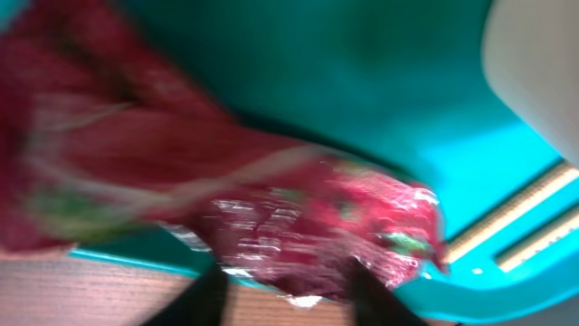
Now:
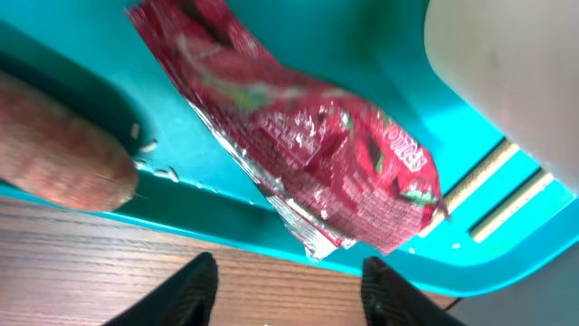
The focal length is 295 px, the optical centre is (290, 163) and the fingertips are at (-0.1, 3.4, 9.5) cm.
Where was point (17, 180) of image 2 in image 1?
out of view
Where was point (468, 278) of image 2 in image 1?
[483, 304]
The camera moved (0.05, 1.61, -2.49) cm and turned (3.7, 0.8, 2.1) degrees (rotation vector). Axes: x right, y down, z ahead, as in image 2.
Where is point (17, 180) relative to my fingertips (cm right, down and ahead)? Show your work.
In image 1: out of view, so can't triangulate
Estimated depth ≈ 8.3 cm
Right of the camera = (x - centre x) × depth / focal length = (17 - 290) × 8.3 / 295 = -7.7 cm
Down from the camera = (y - centre y) × depth / focal length = (180 - 163) × 8.3 / 295 = 0.5 cm
From the fingertips = (right, down, depth) - fingertips = (-7.7, 0.5, 8.3) - (-0.1, 3.4, 9.5) = (-7.6, -2.9, -1.2) cm
Between the fingers? no
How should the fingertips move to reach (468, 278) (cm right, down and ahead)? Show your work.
In image 1: (483, 304)
Lens distortion: small
Corrected for the turn = (483, 304) rotated by (-3.7, -0.8, -2.1) degrees = (489, 319)
Parallax in y = 319 - 278 = 41 px
Pixels from centre = 319 - 163 = 156 px
Depth = (focal length × move down - pixels from centre × move ahead) / parallax = (295 × 1.61 - 156 × (-2.49)) / 41 = (474.95 - (-388.44)) / 41 = 863.39 / 41 = 21.1 cm
Right of the camera = (x - centre x) × depth / focal length = (468 - 290) × 21.1 / 295 = 12.7 cm
Down from the camera = (y - centre y) × depth / focal length = (278 - 163) × 21.1 / 295 = 8.2 cm
From the fingertips = (right, down, depth) - fingertips = (12.7, 8.2, 21.1) - (-0.1, 3.4, 9.5) = (12.8, 4.8, 11.6) cm
Between the fingers? no
